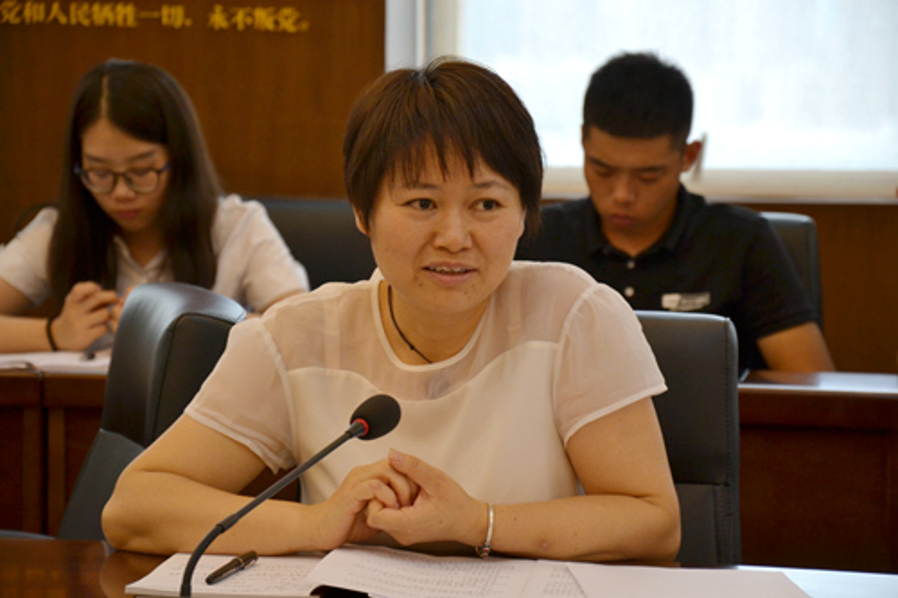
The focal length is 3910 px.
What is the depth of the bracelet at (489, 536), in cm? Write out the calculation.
Endpoints: (493, 506), (480, 558)
Actual size ≈ 4.6 cm
Size in pixels = √((493 − 480)² + (558 − 506)²) = 54 px
Distance = focal length × actual size ÷ size in pixels = 3910 × 4.6 ÷ 54 = 333.1 cm
